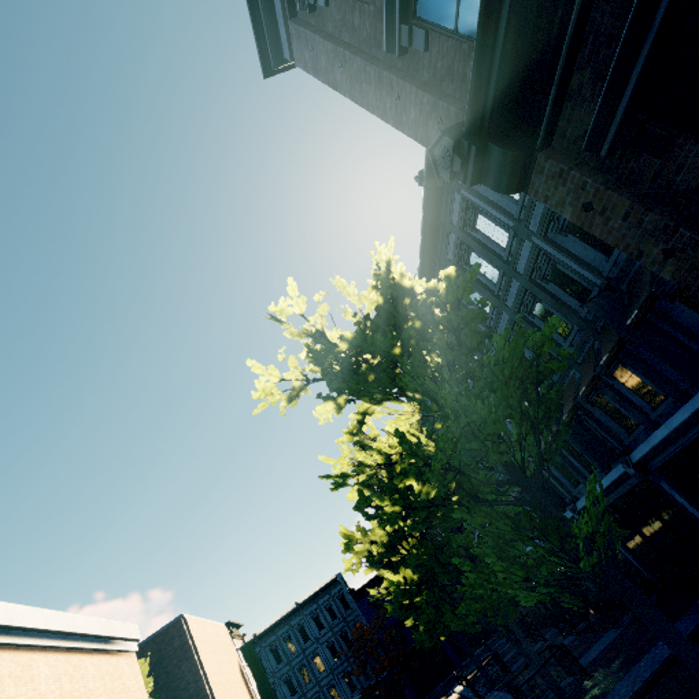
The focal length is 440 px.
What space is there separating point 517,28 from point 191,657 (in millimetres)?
28396

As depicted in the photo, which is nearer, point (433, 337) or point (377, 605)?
point (433, 337)

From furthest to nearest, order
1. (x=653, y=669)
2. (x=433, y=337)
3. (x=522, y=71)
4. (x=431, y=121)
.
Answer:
(x=653, y=669)
(x=433, y=337)
(x=431, y=121)
(x=522, y=71)

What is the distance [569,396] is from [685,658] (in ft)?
27.4

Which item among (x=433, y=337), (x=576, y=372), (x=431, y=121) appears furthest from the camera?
(x=576, y=372)

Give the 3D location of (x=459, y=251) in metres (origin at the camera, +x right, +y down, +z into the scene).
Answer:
(4.00, -3.54, 15.86)

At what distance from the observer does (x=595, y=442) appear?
45.9 feet

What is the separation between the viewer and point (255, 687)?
94.8 ft

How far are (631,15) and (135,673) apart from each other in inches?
875

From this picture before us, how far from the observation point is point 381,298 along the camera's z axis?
8.47 meters

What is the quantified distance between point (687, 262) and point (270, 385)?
6983 millimetres

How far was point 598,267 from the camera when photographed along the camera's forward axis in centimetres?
1139

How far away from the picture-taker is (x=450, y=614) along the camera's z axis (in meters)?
14.7

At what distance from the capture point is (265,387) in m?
8.93

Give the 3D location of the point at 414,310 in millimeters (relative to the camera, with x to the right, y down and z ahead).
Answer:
(1268, -754, 8521)

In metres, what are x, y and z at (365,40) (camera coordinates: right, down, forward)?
(0.30, -5.75, 8.16)

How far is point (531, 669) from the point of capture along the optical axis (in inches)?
797

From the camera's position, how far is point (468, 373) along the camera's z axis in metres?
8.21

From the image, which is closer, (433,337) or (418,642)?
(433,337)

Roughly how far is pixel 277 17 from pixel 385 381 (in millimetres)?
8633

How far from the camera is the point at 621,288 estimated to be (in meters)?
11.0

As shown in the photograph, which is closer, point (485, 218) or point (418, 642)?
point (485, 218)

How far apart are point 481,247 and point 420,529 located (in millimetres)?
9520
